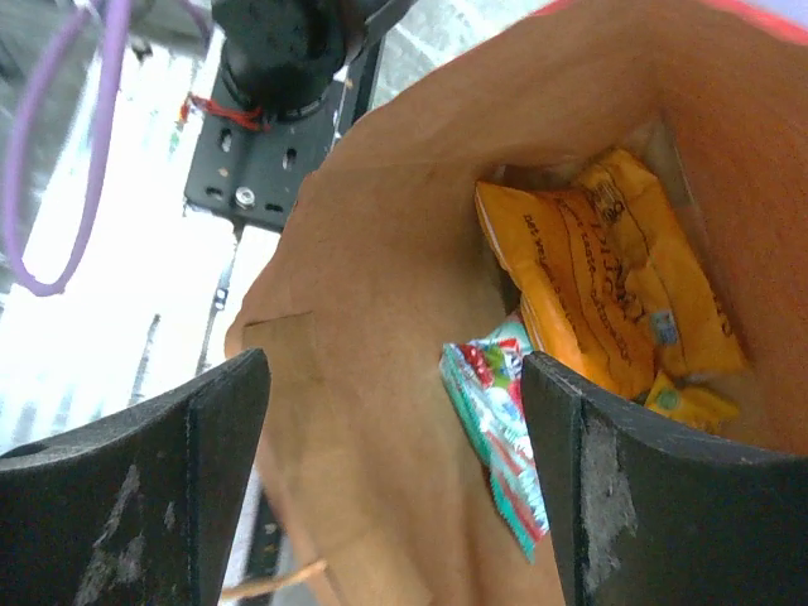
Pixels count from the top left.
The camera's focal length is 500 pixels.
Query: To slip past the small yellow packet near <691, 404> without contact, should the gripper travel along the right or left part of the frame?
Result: left
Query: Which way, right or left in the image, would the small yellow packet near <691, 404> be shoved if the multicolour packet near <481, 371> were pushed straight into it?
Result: right
